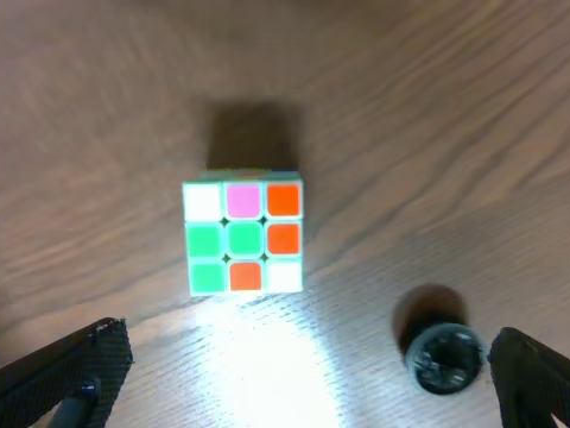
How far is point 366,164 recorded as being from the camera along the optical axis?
0.23 m

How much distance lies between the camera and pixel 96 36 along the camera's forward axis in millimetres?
220

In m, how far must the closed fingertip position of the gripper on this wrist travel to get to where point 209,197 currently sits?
0.10

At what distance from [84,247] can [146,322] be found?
0.201 feet

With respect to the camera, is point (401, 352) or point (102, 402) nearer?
point (102, 402)

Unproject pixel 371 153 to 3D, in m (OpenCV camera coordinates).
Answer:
(0.053, -0.036, 0.232)

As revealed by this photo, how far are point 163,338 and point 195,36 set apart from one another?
188 mm

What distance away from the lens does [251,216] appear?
0.18m

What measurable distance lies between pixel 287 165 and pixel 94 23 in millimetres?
133

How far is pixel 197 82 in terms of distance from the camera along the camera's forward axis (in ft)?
0.74

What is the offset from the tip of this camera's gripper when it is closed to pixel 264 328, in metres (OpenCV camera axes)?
(-0.019, 0.041, 0.161)

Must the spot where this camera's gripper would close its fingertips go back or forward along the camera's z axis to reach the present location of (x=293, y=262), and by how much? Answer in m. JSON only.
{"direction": "forward", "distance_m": 0.093}

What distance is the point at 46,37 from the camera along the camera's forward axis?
0.721ft

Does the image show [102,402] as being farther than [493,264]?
No

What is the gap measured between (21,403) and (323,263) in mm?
193

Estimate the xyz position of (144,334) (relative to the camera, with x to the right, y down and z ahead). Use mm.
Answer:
(-92, 79, 258)

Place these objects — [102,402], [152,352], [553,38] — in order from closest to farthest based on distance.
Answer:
[102,402]
[553,38]
[152,352]

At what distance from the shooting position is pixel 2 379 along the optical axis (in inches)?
2.73

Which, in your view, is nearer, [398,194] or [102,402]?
[102,402]

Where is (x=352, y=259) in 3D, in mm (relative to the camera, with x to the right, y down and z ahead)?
(43, 29, 246)

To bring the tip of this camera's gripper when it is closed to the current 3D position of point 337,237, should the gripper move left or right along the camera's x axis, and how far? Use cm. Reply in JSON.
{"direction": "right", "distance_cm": 2.9}

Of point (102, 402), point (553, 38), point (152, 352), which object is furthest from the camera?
point (152, 352)

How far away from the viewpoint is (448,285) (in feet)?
0.82

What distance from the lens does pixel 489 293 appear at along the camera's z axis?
25.0 cm

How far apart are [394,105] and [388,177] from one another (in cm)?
4.3

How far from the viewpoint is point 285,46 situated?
22.0cm
